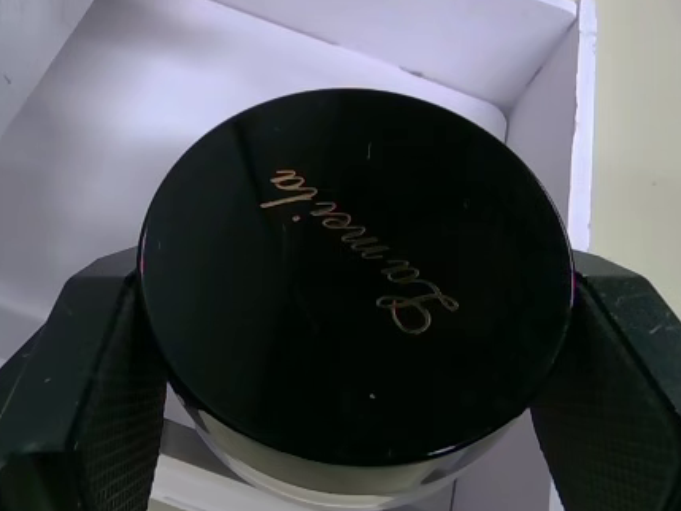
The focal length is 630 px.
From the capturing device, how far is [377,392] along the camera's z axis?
0.069 meters

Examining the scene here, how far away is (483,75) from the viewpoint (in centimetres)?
19.0

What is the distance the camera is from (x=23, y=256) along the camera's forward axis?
0.144 meters

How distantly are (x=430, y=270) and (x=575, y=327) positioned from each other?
1.9 cm

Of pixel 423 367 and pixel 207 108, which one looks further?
pixel 207 108

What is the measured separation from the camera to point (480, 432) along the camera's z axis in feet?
0.224

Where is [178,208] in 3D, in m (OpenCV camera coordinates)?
(-0.021, -0.006, 0.078)

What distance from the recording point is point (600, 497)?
0.241 ft

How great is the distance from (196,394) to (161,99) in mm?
128

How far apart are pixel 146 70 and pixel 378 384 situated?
14.1cm

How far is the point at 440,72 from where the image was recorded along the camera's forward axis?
19.3 cm

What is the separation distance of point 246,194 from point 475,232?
0.029 m

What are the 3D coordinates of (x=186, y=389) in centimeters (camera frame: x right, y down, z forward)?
(-1.7, 1.5, 6.8)

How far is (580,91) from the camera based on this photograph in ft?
0.511

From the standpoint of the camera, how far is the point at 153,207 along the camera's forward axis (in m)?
0.078

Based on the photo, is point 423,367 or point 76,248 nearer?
point 423,367

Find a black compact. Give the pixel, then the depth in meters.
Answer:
(356, 278), 0.076 meters
